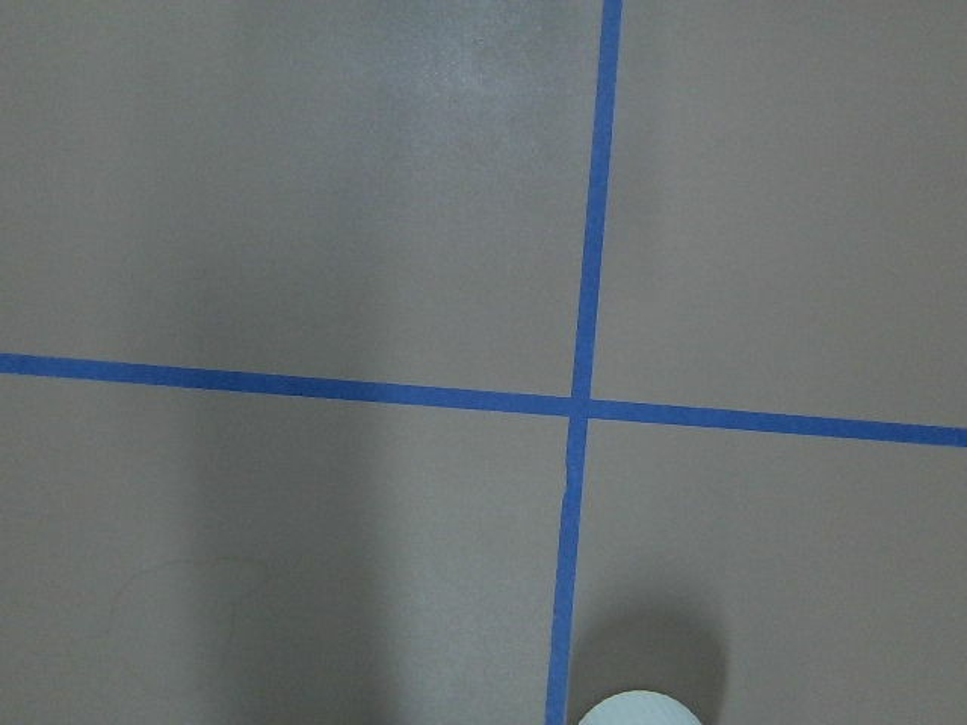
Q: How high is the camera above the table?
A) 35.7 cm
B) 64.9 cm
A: A)
